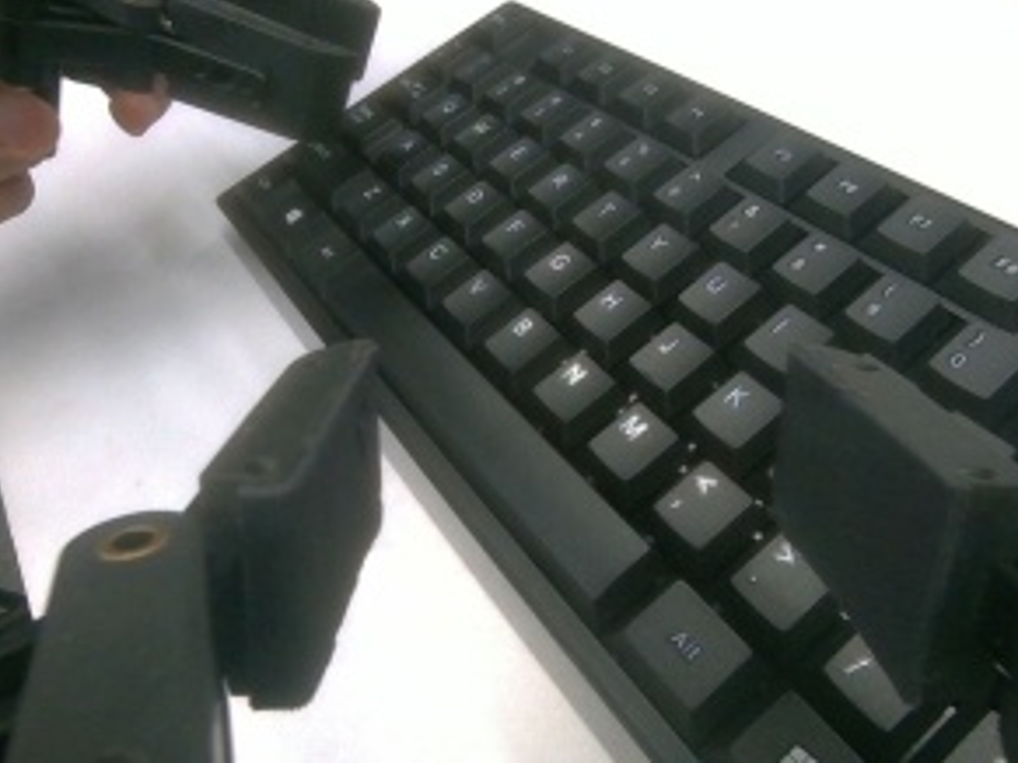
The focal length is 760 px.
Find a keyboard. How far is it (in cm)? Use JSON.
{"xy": [585, 239], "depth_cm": 18.9}
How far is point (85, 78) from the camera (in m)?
0.164
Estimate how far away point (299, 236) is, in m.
0.223
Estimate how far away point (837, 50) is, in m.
0.243
